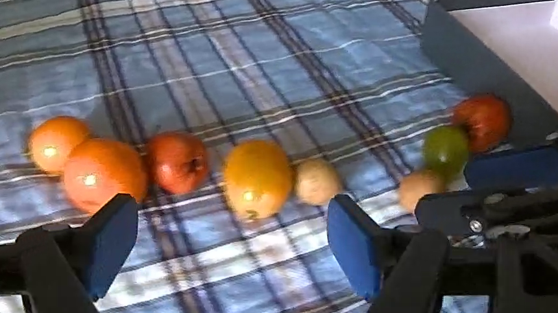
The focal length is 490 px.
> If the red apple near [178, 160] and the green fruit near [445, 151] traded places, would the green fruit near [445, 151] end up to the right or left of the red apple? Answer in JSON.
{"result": "left"}
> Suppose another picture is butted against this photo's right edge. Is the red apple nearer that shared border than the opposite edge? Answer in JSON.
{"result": "no"}
